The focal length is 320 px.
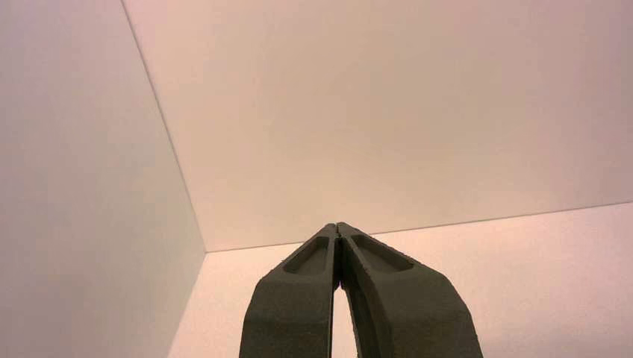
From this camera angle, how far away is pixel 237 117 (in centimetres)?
57.1

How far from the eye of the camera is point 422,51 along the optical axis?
51.6 cm

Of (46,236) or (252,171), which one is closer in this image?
(46,236)

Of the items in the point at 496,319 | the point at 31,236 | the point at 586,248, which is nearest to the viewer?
the point at 31,236

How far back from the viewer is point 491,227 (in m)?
0.644

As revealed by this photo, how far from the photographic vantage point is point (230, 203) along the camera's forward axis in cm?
65.1

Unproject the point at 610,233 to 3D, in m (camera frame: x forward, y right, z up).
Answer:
(0.588, 0.541, -0.095)

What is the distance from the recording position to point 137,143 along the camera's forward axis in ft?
1.682

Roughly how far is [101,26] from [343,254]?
52.6 centimetres

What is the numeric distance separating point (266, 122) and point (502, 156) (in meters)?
0.441

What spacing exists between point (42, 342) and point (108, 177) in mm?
206

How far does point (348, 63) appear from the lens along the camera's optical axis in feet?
1.723

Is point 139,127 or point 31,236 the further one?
point 139,127

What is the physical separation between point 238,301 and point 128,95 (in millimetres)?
393

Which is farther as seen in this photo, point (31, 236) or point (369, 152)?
point (369, 152)

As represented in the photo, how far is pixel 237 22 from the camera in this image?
0.503 meters

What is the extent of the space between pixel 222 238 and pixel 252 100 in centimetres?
30.8

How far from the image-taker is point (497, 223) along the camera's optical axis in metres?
0.653

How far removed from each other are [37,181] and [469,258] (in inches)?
25.19

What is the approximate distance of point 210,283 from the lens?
0.634m

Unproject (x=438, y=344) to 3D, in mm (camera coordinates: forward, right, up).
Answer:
(68, 26, -35)

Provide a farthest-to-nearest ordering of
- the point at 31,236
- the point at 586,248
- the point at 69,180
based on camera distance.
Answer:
the point at 586,248 → the point at 69,180 → the point at 31,236

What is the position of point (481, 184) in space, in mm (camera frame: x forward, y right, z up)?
(628, 322, -6)
